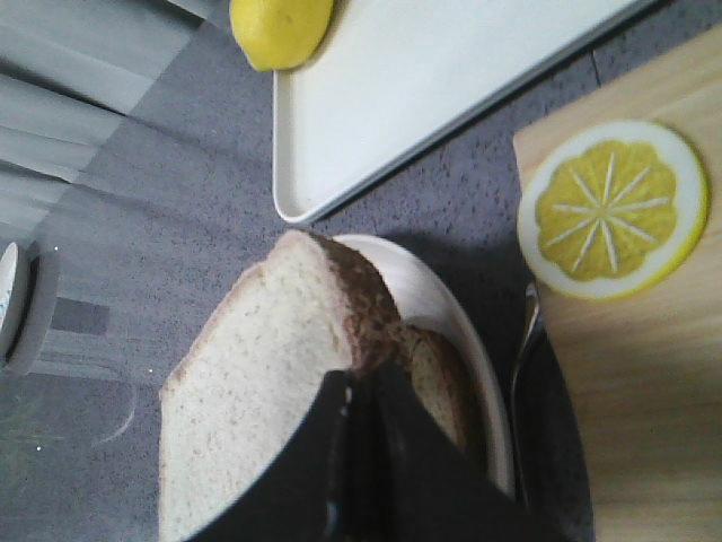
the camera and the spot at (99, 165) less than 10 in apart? No.
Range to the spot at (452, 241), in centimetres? 24.1 cm.
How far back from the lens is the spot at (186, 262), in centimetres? 45.7 cm.
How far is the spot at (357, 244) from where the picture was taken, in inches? 9.8 in.
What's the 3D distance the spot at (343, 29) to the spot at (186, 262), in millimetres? 222 mm.
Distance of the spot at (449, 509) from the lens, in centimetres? 6.6 cm.
